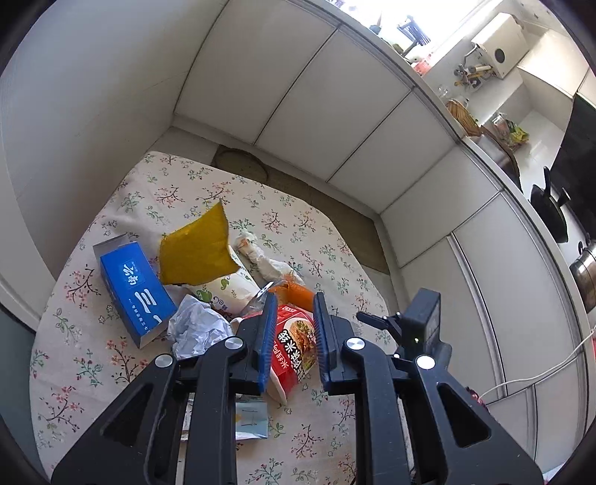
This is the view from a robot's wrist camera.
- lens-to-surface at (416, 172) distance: 104.7 cm
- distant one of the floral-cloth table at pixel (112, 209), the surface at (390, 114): The surface at (390, 114)
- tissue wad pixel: (261, 257)
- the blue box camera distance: 19.9 cm
